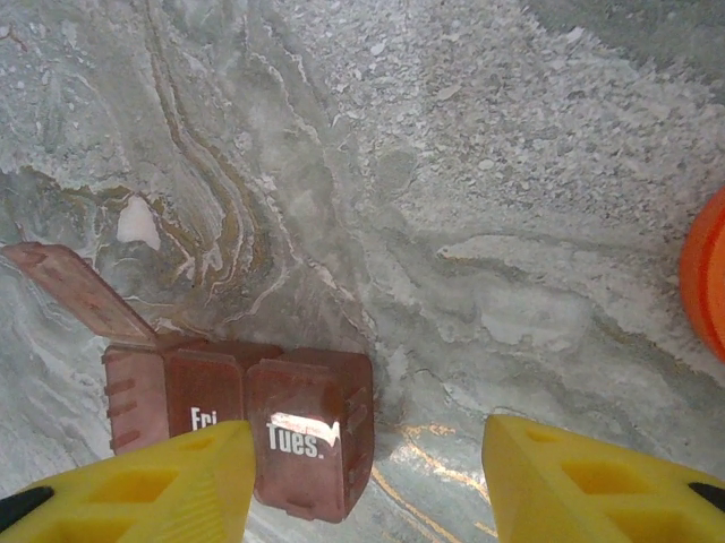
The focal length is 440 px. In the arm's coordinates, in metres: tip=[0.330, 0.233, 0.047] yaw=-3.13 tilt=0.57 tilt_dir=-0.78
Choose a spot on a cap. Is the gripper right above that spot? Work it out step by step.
Cap: at (310, 395)
Where the gripper would land: (414, 395)
Offset right in the image ≈ -0.018 m
Offset up in the image ≈ 0.005 m
Image right, in the arm's axes = (cos(yaw), sin(yaw)) = (cos(-3.13), sin(-3.13)) = (-1.000, -0.012)
Image up, in the arm's axes = (-sin(yaw), cos(yaw)) = (0.012, -1.000)
Move = offset right × image right + offset up × image up = -0.018 × (-1.000, -0.012) + 0.005 × (0.012, -1.000) = (0.018, -0.005) m
Target = tip + move = (0.330, 0.233) + (0.018, -0.005) = (0.348, 0.228) m
Distance to move = √(0.018² + (-0.005)²) = 0.019 m
Lined up (within 0.02 m)? 0.019 < 0.02, so yes
